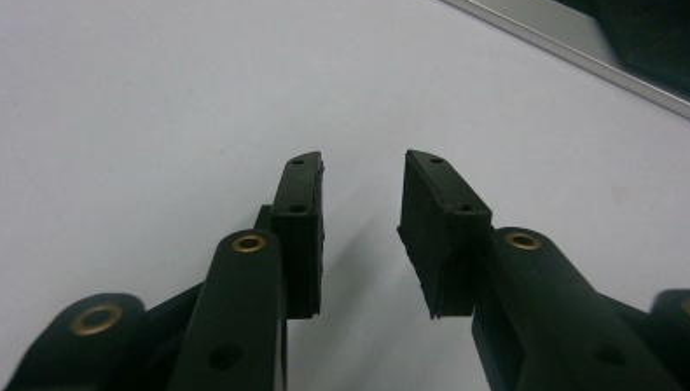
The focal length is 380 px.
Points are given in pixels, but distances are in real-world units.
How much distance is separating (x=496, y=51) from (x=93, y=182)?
7.36 inches

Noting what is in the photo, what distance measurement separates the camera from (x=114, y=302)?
0.061m

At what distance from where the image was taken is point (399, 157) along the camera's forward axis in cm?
15.0

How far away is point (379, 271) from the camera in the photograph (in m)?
0.125

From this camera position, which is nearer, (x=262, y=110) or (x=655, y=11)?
(x=262, y=110)

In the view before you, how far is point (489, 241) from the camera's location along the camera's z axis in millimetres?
76

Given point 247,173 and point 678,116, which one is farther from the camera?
point 678,116

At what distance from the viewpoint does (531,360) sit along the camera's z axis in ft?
0.185

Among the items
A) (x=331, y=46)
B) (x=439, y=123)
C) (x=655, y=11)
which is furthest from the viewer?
(x=655, y=11)

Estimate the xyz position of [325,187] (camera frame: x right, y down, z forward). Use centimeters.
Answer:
(-0.7, -0.3, 14.0)

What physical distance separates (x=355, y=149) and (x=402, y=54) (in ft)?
0.206

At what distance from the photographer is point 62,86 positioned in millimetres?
157

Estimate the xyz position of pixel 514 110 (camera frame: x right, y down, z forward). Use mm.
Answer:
(75, -37, 168)

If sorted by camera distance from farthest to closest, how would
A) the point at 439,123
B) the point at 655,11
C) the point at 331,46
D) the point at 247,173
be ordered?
the point at 655,11
the point at 331,46
the point at 439,123
the point at 247,173

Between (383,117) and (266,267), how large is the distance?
10.7 cm

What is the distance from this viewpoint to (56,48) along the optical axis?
169 mm

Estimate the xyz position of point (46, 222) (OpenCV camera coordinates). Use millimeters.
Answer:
(-101, 9, 125)

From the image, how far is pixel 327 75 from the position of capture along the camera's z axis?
0.171 metres

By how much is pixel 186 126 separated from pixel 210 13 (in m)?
0.075

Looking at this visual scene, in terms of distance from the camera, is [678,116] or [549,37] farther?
[549,37]

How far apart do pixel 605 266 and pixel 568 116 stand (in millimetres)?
71

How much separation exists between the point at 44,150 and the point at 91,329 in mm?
119

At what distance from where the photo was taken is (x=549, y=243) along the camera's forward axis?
7.6 centimetres
